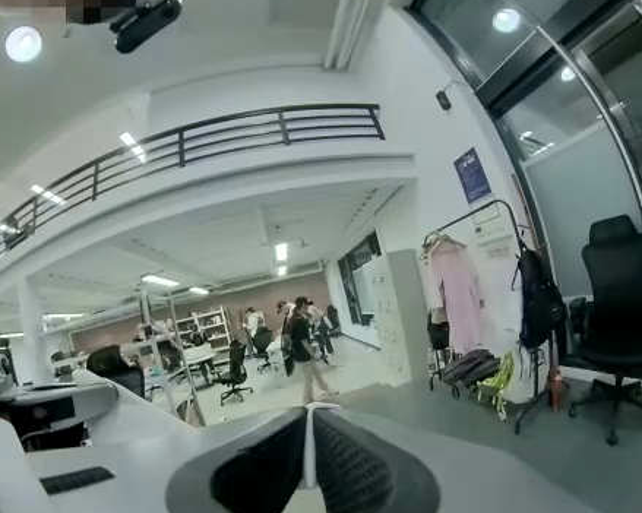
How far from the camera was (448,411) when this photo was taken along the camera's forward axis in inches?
61.27

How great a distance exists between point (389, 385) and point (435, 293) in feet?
5.149

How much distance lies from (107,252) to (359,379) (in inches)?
174.18

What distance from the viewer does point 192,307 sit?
4983mm

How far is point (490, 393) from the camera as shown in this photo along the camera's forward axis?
1.305 m

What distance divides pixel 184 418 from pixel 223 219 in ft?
8.990

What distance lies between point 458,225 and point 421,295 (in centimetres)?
114.6

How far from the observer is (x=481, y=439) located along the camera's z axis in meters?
1.048

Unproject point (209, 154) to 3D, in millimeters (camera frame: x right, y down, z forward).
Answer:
(-1369, -1335, 2560)

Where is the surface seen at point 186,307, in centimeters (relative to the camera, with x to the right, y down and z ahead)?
(-342.4, 121.4, 495.2)

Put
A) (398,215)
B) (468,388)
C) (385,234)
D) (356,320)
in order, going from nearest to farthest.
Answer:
1. (468,388)
2. (398,215)
3. (385,234)
4. (356,320)

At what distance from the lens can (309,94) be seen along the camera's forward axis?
3148 mm

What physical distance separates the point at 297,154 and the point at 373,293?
2347 millimetres

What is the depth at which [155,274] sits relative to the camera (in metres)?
3.719

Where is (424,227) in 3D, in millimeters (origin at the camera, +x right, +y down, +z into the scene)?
(1341, -404, 2783)

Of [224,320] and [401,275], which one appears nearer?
[401,275]

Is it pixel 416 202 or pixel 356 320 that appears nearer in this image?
pixel 416 202

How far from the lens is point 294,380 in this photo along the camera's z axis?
12.632 feet

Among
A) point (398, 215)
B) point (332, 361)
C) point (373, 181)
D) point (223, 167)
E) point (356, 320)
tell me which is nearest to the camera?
point (223, 167)

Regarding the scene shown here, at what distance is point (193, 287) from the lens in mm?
4826

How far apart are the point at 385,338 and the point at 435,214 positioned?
1996 millimetres

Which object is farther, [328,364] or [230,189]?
[328,364]

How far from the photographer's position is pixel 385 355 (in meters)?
3.352
